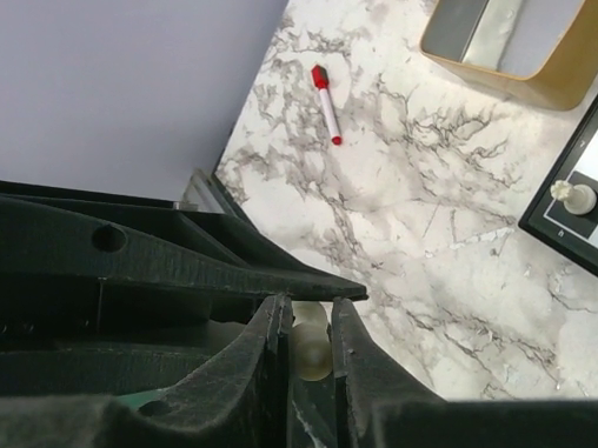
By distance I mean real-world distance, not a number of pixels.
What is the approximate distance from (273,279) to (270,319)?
0.038 meters

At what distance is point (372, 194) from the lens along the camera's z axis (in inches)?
18.26

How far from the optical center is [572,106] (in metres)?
0.322

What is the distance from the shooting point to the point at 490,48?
384 millimetres

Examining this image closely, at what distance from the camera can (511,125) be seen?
0.360 metres

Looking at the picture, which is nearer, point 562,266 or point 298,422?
point 562,266

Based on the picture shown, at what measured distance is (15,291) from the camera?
162 mm

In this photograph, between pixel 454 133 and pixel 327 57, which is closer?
pixel 454 133

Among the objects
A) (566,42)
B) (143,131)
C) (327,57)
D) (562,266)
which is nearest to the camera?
(566,42)

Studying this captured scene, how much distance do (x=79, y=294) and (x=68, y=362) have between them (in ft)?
0.093

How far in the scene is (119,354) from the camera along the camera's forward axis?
0.158 m

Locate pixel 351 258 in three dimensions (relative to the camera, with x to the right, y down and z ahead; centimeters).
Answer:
(4.9, 3.2, 47.1)

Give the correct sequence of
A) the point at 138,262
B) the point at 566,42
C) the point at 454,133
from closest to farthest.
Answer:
1. the point at 138,262
2. the point at 566,42
3. the point at 454,133

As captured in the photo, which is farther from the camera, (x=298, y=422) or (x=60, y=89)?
(x=60, y=89)

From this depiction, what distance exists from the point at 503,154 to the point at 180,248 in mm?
278

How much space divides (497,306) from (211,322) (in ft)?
0.707

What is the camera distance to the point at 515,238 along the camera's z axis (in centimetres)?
33.9

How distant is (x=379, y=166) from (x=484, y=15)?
149 millimetres

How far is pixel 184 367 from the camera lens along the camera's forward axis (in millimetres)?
162

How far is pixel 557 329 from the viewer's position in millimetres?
302

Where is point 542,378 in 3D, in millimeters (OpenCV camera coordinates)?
(151, 96, 303)

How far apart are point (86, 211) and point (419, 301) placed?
287mm

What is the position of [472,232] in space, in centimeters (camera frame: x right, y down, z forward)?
(12.7, 0.6, 36.7)
